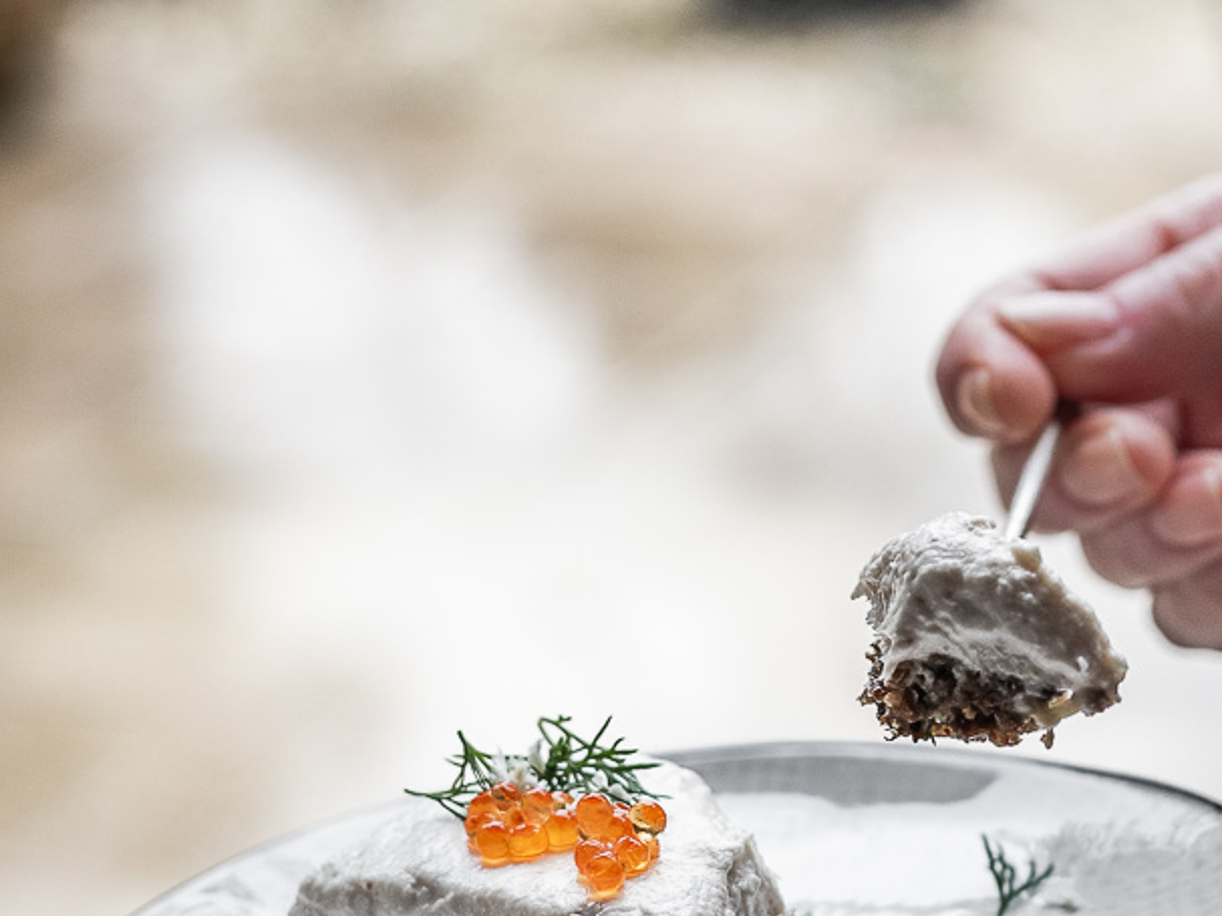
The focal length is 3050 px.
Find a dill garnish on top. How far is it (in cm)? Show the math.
Location: (546, 766)
Endpoints: (405, 788), (655, 761)
Span in the image = √((655 - 405)² + (788 - 761)²) = 251 px
Physical span ≈ 4.0 cm
Distance from the camera = focal length × physical span / span in the image = 3050 × 4.0 / 251 = 48.6 cm
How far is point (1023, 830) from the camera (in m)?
0.51
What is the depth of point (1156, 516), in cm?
59.7
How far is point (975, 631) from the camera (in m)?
0.46
